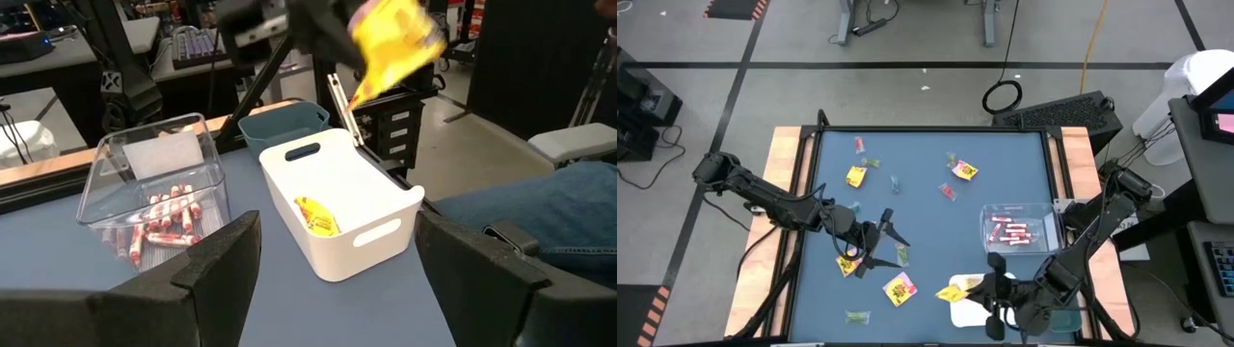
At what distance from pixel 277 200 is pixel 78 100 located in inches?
48.78

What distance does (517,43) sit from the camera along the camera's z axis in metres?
1.889

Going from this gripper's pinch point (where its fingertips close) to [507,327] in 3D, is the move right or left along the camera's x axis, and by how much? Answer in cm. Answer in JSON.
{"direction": "right", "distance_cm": 3.0}

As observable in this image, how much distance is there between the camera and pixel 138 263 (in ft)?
1.245

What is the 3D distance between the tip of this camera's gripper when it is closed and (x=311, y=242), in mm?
205

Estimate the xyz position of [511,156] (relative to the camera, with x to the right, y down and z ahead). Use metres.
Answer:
(1.231, -0.122, 1.894)

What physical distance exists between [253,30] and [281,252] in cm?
25.2

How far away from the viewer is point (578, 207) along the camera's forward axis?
625mm

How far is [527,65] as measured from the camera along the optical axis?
1.857 meters

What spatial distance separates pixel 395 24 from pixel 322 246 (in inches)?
7.93

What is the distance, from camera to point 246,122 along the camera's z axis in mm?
569

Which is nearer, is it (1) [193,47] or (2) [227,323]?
(2) [227,323]

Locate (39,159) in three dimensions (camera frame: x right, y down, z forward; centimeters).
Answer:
(-114.7, -7.2, 130.6)

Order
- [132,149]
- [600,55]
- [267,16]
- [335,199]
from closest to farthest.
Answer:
[267,16]
[335,199]
[132,149]
[600,55]

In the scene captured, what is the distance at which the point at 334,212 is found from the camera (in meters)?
0.437

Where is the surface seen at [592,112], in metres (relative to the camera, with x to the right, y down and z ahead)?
(1.415, -0.318, 1.554)

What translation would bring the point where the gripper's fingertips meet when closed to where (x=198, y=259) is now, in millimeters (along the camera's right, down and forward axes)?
(-36, 0, -39)

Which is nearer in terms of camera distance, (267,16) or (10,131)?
(267,16)

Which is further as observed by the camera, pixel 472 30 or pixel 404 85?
pixel 472 30

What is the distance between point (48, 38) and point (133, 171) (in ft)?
2.169

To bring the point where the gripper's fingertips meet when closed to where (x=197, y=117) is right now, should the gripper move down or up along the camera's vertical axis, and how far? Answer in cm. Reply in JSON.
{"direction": "up", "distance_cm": 11.7}

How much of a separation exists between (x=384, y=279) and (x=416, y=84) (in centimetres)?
51.8

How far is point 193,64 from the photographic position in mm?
874

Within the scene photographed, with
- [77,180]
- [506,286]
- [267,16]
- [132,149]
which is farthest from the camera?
[77,180]

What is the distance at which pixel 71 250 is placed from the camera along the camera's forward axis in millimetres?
423

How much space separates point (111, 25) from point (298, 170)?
0.347 metres

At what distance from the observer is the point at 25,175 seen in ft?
1.902
